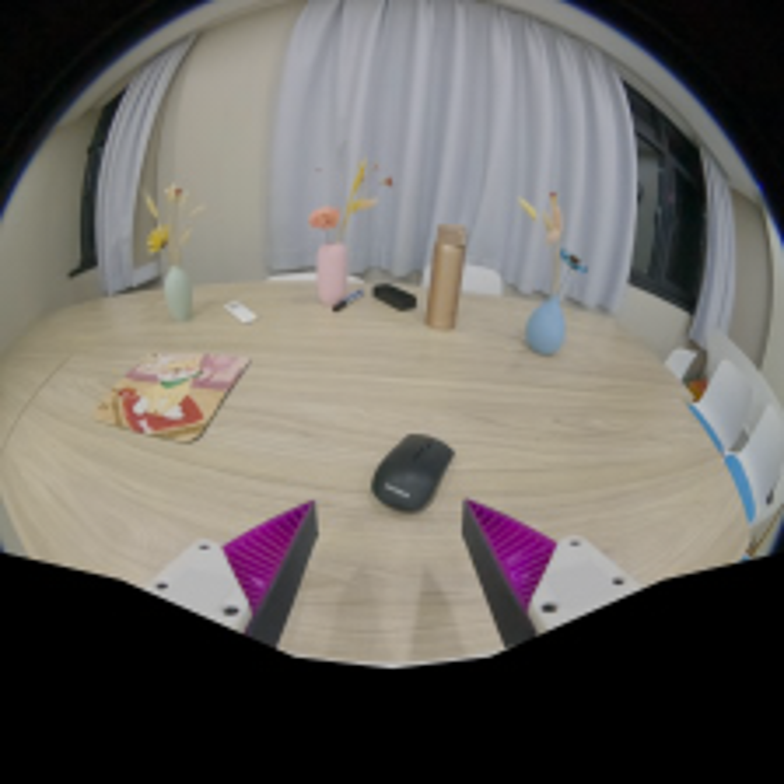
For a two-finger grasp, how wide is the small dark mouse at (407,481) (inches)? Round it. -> 2
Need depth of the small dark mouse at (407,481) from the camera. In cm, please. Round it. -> 27
